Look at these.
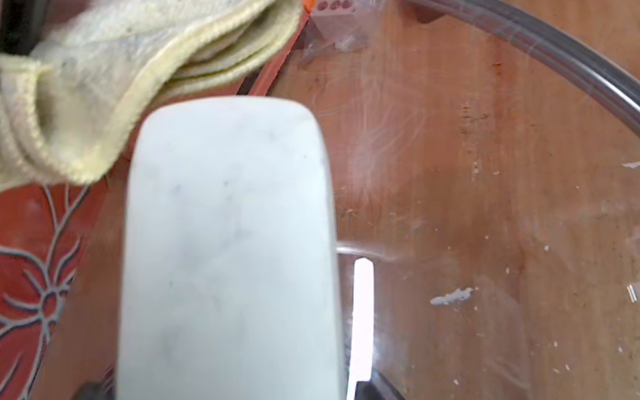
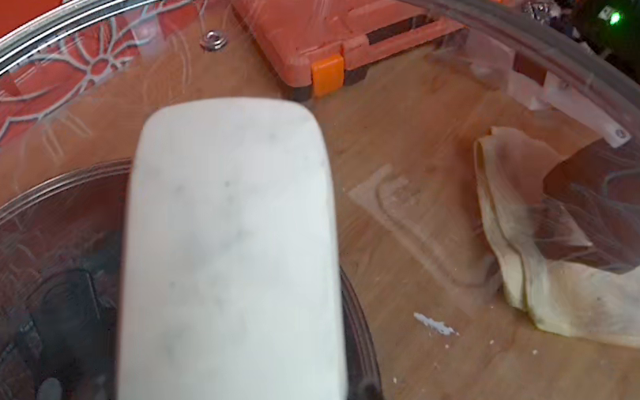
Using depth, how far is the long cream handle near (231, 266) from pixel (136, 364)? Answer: approximately 22 millimetres
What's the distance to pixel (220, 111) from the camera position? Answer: approximately 110 millimetres
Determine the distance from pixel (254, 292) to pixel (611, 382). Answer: approximately 382 millimetres
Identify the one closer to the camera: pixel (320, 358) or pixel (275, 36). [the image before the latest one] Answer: pixel (320, 358)
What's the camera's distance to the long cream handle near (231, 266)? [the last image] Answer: approximately 96 millimetres
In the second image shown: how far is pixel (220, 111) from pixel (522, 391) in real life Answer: approximately 358 millimetres
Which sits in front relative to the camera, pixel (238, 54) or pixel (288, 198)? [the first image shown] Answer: pixel (288, 198)
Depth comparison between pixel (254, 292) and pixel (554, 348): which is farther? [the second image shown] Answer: pixel (554, 348)
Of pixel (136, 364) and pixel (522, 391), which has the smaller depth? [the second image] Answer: pixel (136, 364)
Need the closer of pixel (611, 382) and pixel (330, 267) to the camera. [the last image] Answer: pixel (330, 267)
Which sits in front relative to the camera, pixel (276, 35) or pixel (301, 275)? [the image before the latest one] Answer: pixel (301, 275)
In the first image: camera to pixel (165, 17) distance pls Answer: approximately 151 millimetres
